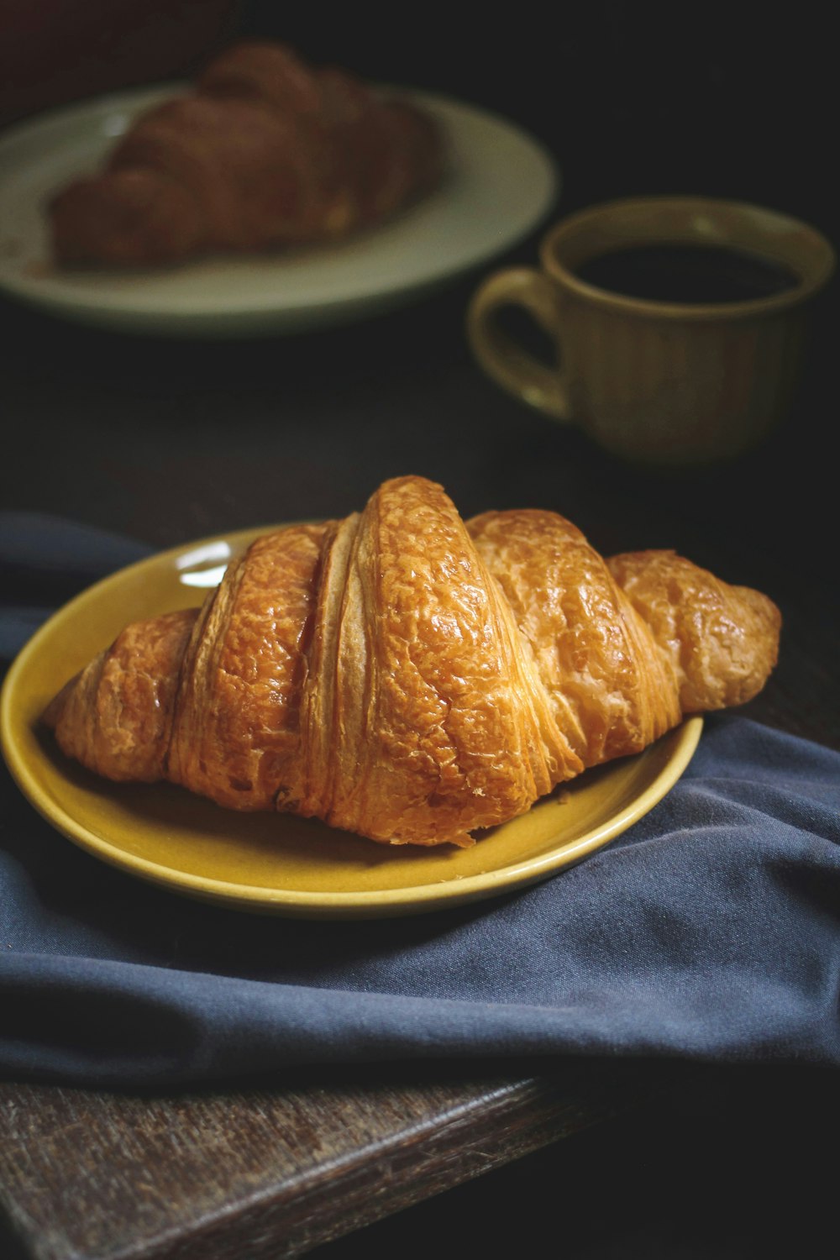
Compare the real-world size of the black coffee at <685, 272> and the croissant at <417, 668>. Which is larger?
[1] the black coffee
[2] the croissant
[2] the croissant
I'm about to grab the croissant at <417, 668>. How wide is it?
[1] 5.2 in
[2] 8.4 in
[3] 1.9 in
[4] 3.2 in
[4] 3.2 in
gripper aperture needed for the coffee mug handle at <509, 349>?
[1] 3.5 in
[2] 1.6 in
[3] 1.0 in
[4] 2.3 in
[3] 1.0 in
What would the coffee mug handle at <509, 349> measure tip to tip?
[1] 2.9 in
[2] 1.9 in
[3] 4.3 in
[2] 1.9 in
